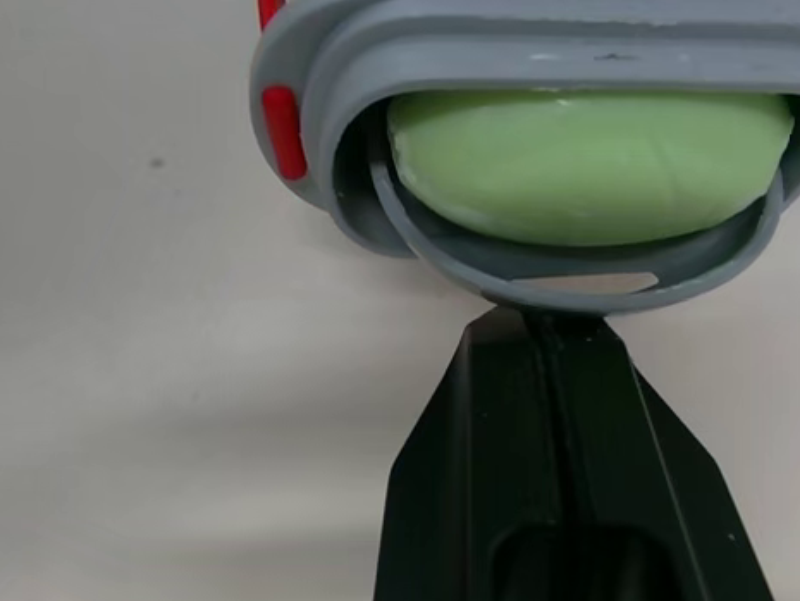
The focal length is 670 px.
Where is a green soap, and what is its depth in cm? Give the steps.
Position in the image: (530, 167)
Edge pixels: (395, 165), (774, 170)
Apparent size = √((774 - 395)² + (170 - 165)²) = 379 px
True size ≈ 4.5 cm
Distance from the camera = focal length × true size / apparent size = 670 × 4.5 / 379 = 8.0 cm
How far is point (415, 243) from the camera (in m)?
0.08
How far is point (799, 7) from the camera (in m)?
0.07
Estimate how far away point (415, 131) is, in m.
0.07
